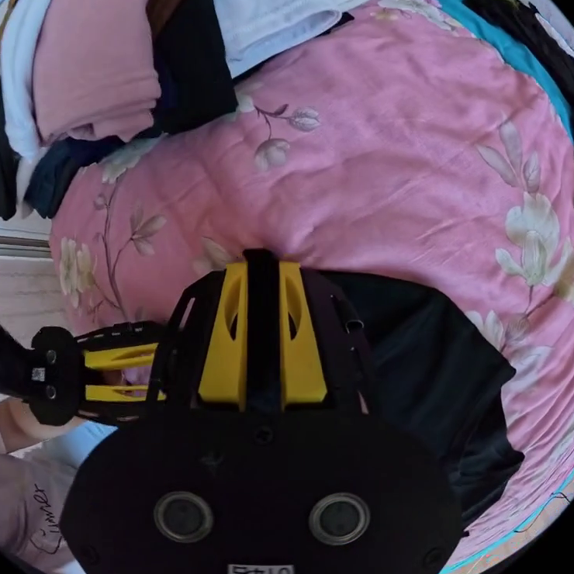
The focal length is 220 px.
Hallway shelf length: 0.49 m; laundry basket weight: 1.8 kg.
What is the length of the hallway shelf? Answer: 0.49 m
Which is nearer to the camera, would you say: the shirt at pixel <433, 365> or point <119, 208>? Answer: The shirt at pixel <433, 365>.
depth from camera for point <94, 123> Answer: 2.6 inches.
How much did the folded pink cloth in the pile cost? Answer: The photo can't show what the folded pink cloth cost, so I can't tell.
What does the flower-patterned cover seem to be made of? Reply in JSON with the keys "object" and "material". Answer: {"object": "flower-patterned cover", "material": "fabric"}
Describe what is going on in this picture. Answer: A black gripper with yellow fingers is over a dark piece of cloth lying on a pink, flower-patterned cover. Other clothes or fabrics are piled near the top left, and a second black and yellow gripper can be seen at the left. Part of a person is also in view at the lower left.
